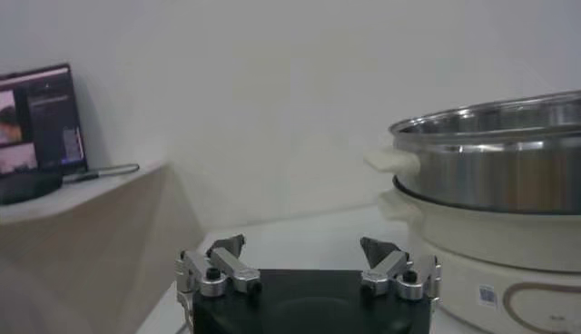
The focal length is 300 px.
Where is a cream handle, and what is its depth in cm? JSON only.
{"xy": [390, 160], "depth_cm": 34.3}
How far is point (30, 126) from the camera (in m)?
0.724
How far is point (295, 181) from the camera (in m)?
0.733
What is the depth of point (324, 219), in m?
0.696
